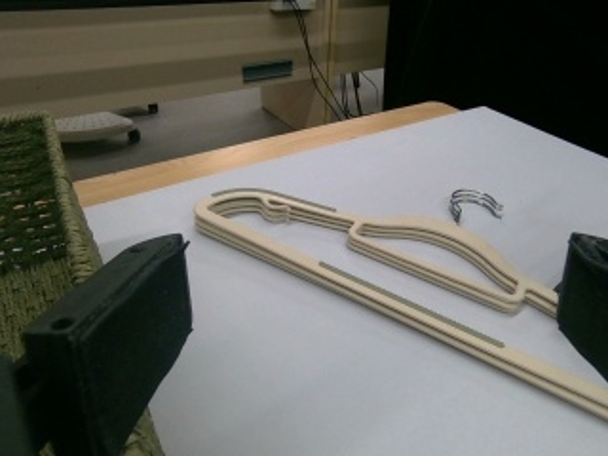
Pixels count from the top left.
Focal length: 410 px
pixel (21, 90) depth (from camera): 48.5 in
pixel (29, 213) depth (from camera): 12.9 in
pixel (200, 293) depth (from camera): 12.9 in
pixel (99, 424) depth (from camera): 2.5 in
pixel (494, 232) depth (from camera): 15.6 in
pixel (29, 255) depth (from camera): 13.4 in
